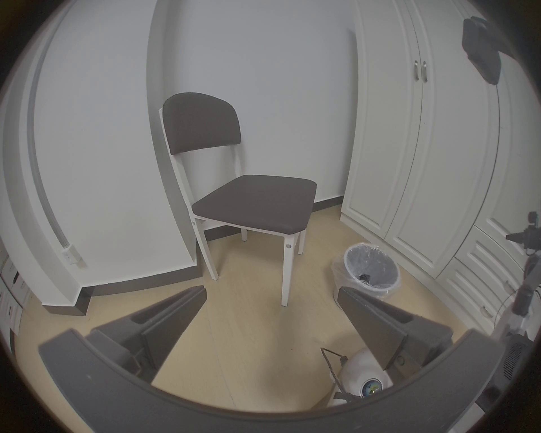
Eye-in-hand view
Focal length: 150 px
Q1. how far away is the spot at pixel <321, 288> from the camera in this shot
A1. around 63.9 centimeters

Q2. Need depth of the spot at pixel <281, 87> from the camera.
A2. around 65.7 centimeters

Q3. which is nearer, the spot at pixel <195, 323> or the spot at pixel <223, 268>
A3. the spot at pixel <195, 323>

